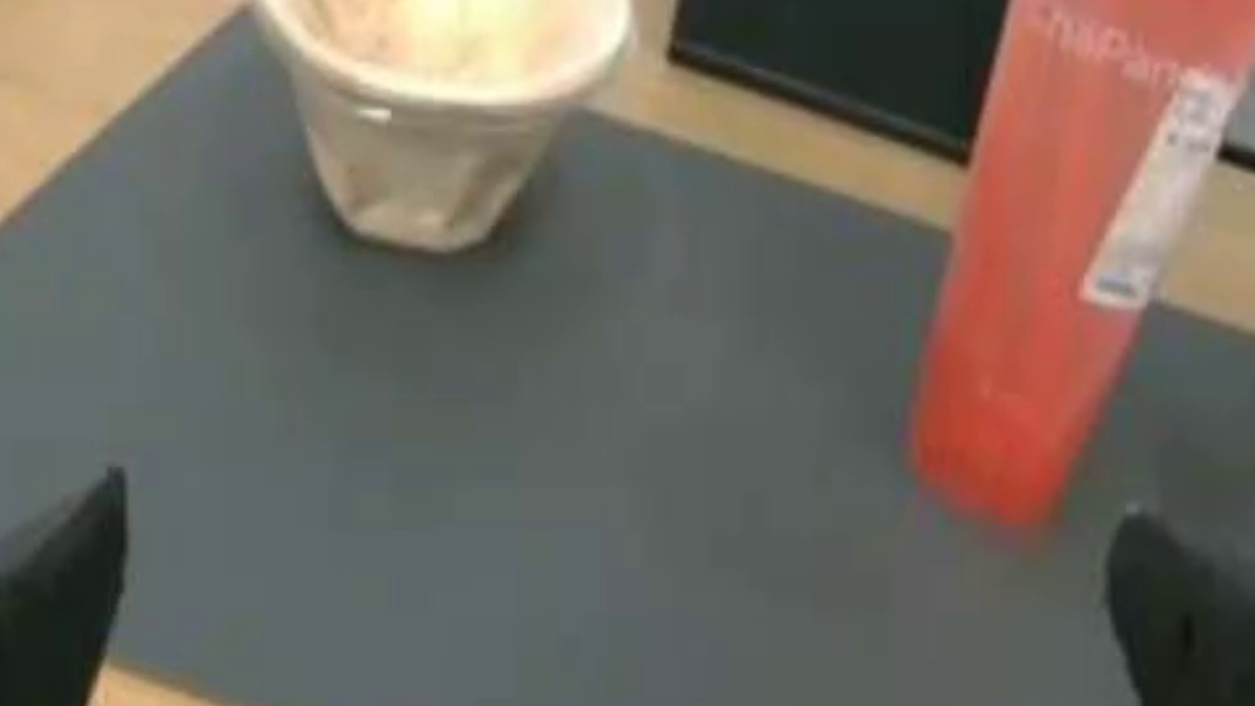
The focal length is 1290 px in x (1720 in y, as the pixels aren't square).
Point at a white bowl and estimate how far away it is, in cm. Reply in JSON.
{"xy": [442, 30], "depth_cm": 56.5}
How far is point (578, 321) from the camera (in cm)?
47.3
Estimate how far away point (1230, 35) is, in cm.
36.0
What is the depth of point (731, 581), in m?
0.381
